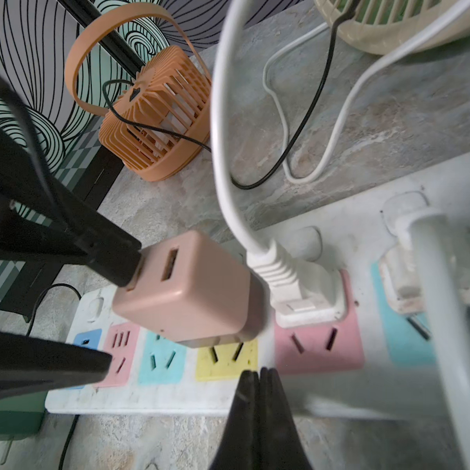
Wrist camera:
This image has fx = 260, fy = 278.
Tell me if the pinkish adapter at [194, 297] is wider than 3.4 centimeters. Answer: yes
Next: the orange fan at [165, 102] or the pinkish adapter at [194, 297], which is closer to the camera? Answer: pinkish adapter
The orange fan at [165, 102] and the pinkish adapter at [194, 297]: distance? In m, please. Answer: 0.232
